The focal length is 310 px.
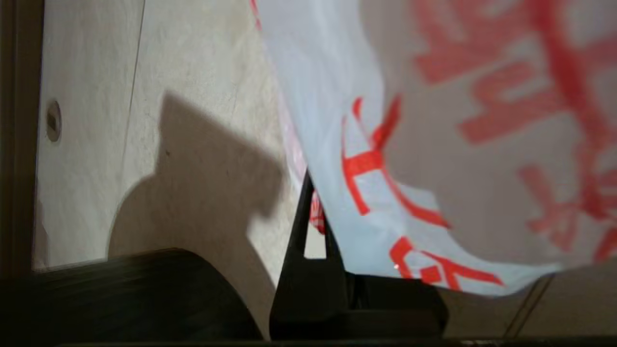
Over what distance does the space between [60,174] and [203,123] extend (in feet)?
1.056

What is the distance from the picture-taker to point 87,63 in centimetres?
30.1

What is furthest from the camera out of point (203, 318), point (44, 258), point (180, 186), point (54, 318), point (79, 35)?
point (44, 258)

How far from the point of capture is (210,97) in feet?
0.592

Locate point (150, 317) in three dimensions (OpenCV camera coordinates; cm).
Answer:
(-7.5, 6.7, 14.6)

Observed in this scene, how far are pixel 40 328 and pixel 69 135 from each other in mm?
303

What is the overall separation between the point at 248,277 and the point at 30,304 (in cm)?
9.4

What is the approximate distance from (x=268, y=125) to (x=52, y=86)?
1.245ft

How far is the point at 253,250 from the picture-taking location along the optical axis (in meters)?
0.166

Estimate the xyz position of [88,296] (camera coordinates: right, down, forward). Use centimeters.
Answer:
(-10.3, 5.7, 14.4)

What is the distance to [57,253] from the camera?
42.9cm

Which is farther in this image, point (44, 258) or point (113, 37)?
point (44, 258)

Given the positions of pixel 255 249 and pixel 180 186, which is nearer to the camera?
pixel 255 249

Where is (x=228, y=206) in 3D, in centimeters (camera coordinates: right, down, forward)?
(-4.6, 1.8, 17.8)

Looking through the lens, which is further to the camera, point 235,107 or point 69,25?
point 69,25

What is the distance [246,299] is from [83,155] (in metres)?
0.273

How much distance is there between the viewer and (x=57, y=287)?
0.471 feet

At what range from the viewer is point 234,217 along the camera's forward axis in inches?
6.87

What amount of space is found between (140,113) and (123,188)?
0.073 meters

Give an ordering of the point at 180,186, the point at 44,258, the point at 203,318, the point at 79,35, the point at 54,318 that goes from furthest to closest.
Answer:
the point at 44,258 → the point at 79,35 → the point at 180,186 → the point at 203,318 → the point at 54,318

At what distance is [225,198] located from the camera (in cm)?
17.8

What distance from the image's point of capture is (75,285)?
5.83 inches

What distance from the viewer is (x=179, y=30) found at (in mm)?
196
